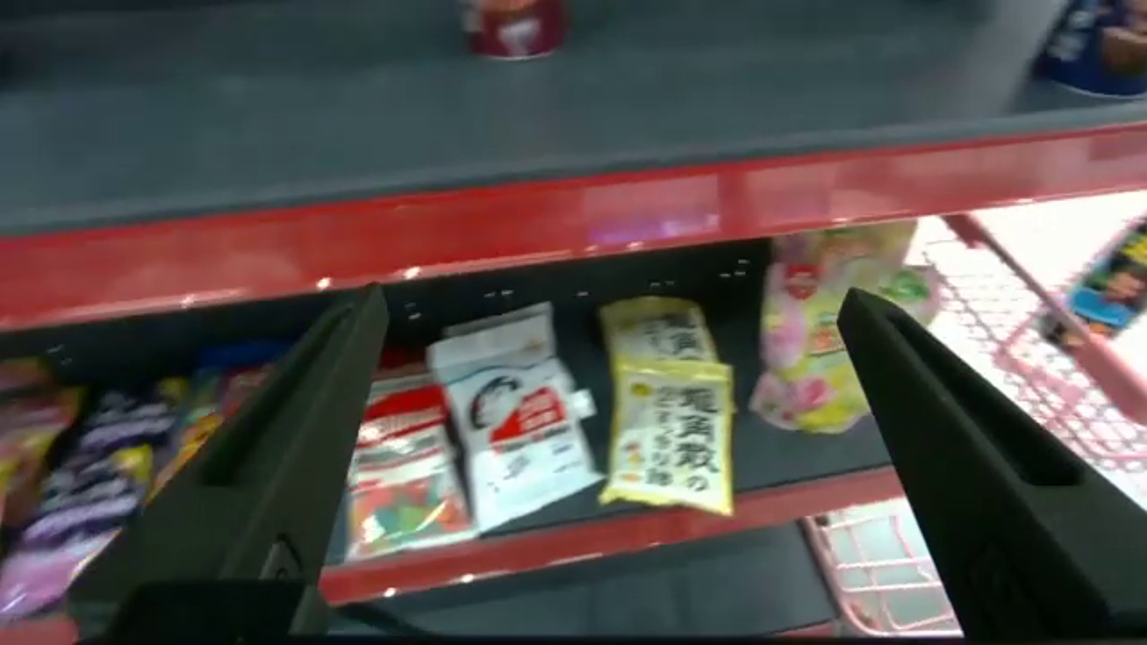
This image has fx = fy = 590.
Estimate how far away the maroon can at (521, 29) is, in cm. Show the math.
Physical span ≈ 6.5 cm
Edges: (465, 29), (563, 29)
Span in the image = 563 − 465 = 98 px
Depth = focal length × physical span / span in the image = 590 × 6.5 / 98 = 39.1 cm
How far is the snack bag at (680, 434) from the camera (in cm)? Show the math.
Physical span ≈ 12.8 cm
Edges: (613, 428), (731, 440)
Span in the image = √((731 − 613)² + (440 − 428)²) = 119 px
Depth = focal length × physical span / span in the image = 590 × 12.8 / 119 = 63.5 cm
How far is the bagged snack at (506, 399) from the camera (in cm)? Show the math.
Physical span ≈ 20.8 cm
Edges: (485, 331), (540, 507)
Span in the image = √((540 − 485)² + (507 − 331)²) = 184 px
Depth = focal length × physical span / span in the image = 590 × 20.8 / 184 = 66.7 cm
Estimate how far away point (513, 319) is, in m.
0.73
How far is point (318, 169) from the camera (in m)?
0.28
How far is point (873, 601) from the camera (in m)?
0.94
